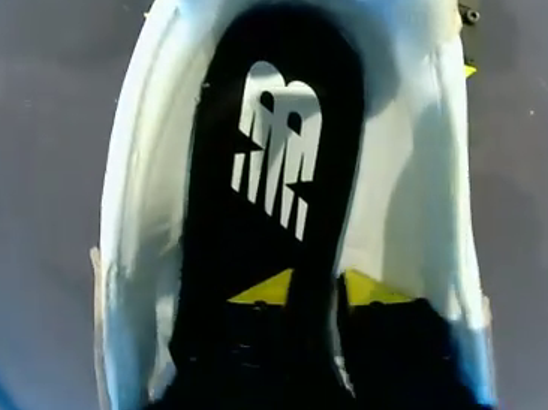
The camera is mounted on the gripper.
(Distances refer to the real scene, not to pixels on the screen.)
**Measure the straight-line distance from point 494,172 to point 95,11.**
10.0 inches

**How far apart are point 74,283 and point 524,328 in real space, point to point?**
11.6 inches

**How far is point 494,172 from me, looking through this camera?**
5.4 inches

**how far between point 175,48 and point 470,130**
5.6 inches

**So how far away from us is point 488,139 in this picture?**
5.3 inches

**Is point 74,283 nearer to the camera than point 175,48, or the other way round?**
Point 175,48

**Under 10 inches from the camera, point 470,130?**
Yes

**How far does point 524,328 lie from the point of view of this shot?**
5.8 inches

